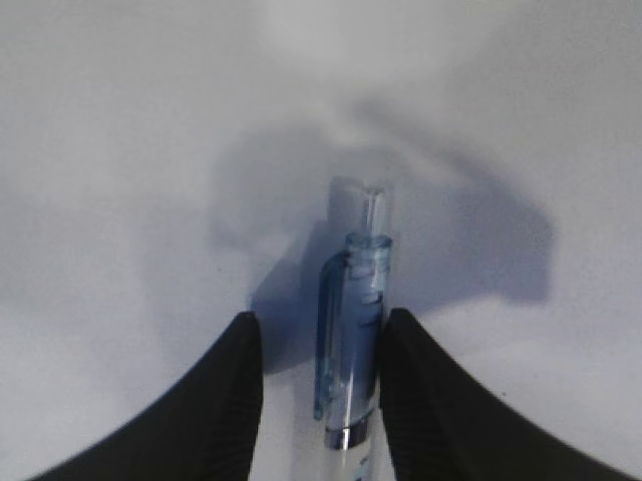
Tool tip up/down in camera frame to the pen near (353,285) = Up
TCP lateral offset to the pen = 0.008m right
